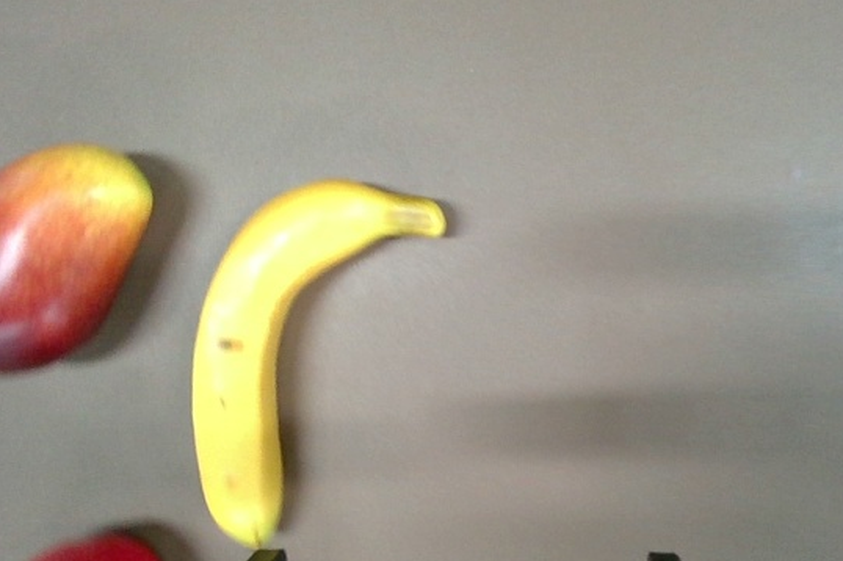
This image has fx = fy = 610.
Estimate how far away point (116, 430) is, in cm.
31.7
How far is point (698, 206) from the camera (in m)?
0.29
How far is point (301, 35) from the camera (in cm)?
28.2
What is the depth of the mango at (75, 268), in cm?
26.9
